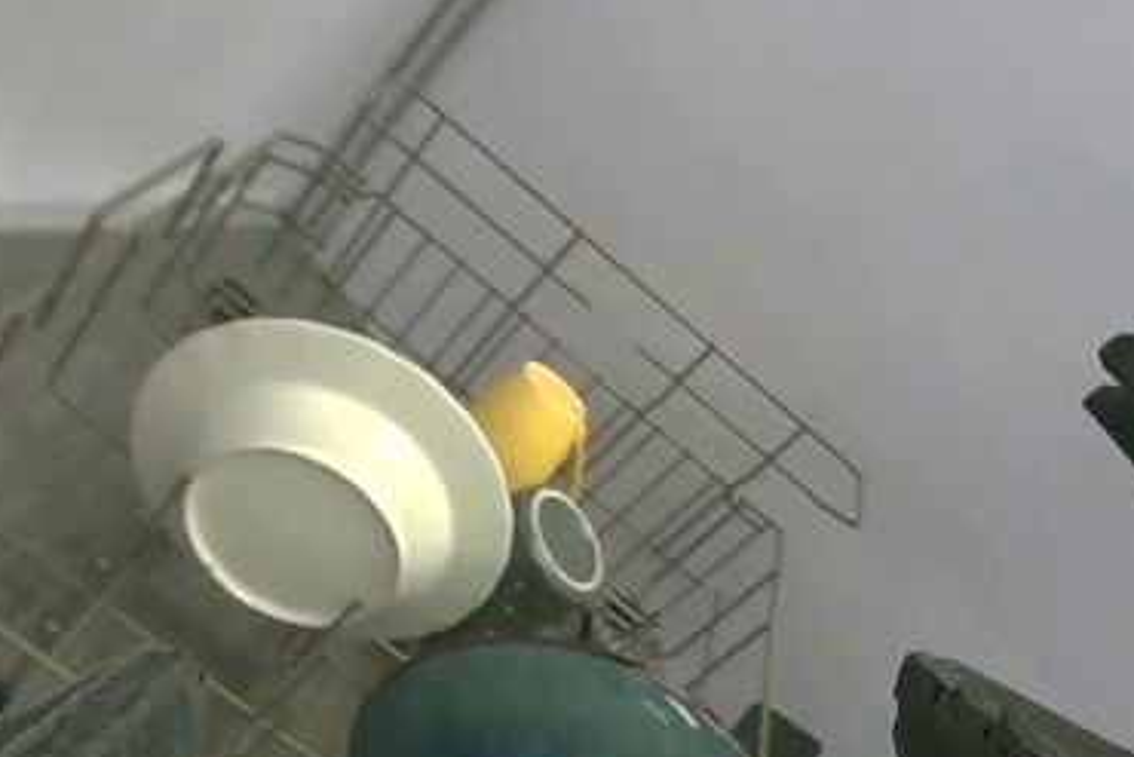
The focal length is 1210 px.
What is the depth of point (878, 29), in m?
0.822
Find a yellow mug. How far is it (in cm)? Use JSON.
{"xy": [528, 415], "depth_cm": 82.2}
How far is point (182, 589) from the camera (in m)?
0.704
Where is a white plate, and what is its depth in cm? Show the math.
Position in the image: (393, 507)
Opposite edges: (188, 341), (461, 614)
Size in pixels = sqrt((461 - 188)^2 + (614 - 341)^2) = 386 px
Actual size ≈ 19.7 cm
Depth = focal length * actual size / size in pixels = 1210 * 19.7 / 386 = 61.8 cm
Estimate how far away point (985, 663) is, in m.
0.884
